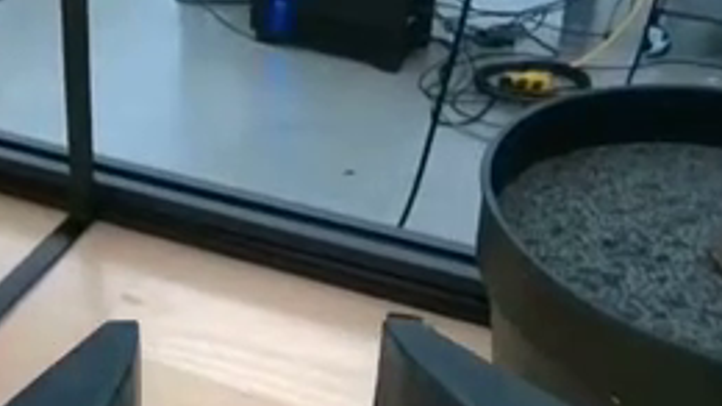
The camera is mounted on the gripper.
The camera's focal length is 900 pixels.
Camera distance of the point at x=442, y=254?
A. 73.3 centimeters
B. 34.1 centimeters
B
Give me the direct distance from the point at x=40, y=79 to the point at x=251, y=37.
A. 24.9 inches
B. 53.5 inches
A
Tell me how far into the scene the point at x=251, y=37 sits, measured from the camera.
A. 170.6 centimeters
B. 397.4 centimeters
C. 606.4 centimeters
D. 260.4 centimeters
D
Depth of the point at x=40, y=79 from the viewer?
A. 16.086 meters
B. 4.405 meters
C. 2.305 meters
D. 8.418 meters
C
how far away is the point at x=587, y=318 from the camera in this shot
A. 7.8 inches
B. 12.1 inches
A
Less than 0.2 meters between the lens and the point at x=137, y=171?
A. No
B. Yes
A
